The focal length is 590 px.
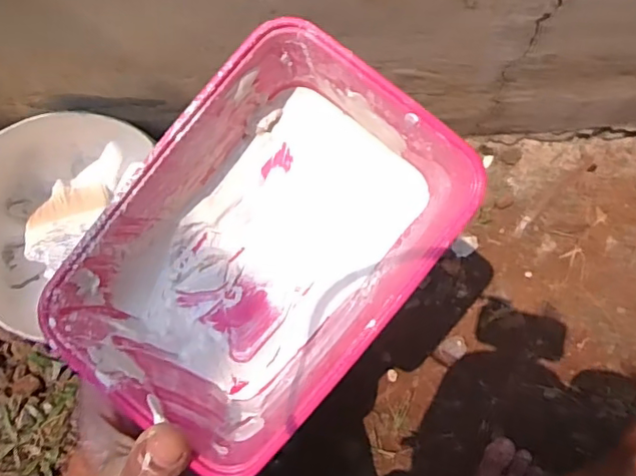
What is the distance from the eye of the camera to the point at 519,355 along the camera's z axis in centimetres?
71.9

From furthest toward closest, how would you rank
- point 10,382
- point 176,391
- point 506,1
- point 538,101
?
point 10,382 > point 538,101 > point 506,1 > point 176,391

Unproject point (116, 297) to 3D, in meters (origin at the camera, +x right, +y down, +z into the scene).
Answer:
(-0.098, 0.029, 0.283)

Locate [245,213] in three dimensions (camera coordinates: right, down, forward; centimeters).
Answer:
(-3.6, -1.2, 29.2)

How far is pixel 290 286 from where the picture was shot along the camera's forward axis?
29.1cm

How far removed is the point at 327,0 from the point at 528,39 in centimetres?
18.9

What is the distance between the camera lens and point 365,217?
28.7 cm

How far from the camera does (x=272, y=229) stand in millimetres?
292

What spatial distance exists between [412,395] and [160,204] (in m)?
0.525

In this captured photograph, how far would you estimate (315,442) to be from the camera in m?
0.690

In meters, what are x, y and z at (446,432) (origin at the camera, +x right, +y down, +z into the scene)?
(0.151, 0.229, 0.705)

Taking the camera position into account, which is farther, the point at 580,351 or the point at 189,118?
the point at 580,351

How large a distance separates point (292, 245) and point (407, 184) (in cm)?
6.3

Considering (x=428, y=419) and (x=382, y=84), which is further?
(x=428, y=419)

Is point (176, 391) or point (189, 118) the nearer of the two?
point (189, 118)

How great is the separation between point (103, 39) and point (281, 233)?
0.314 metres

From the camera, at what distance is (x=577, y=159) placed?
29.67 inches

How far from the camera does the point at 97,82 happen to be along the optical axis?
569 mm

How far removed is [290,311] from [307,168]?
0.233 ft

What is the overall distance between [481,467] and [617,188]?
385 millimetres

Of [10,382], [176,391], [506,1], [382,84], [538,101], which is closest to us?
[382,84]

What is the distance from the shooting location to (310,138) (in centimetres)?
28.9

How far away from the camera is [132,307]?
0.953 ft
